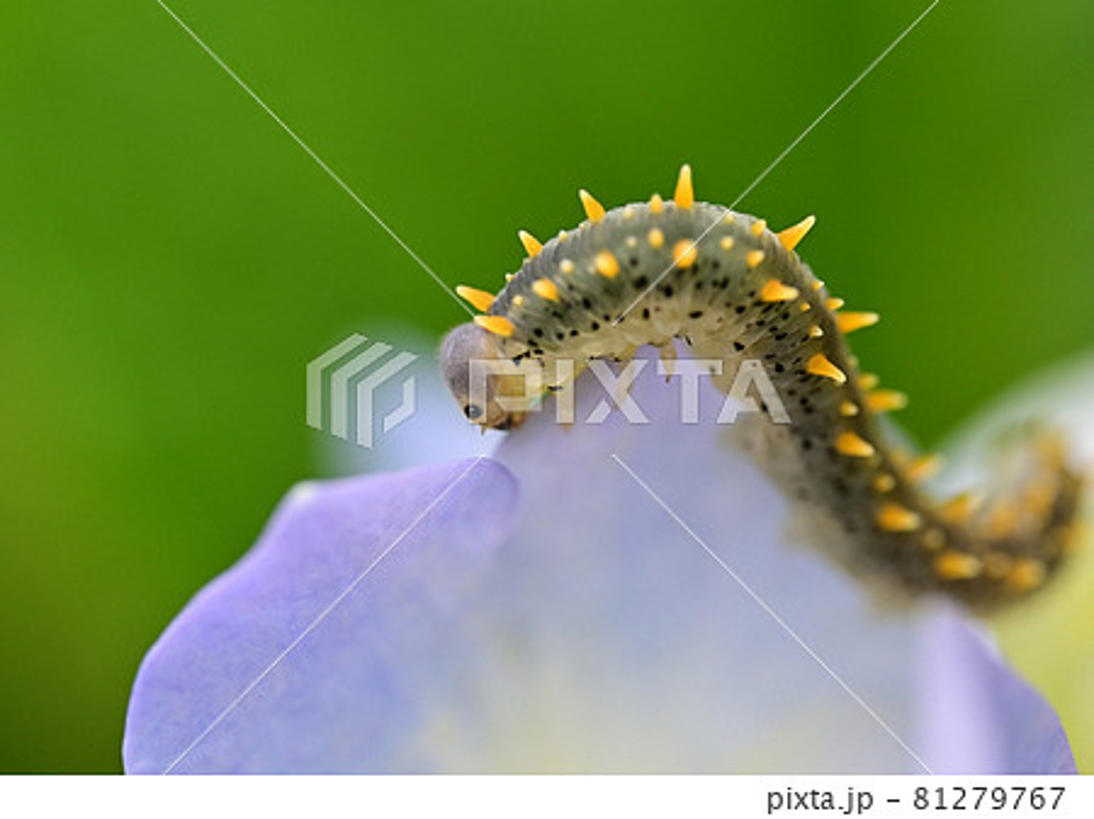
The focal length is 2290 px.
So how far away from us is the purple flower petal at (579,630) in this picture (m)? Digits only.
0.060
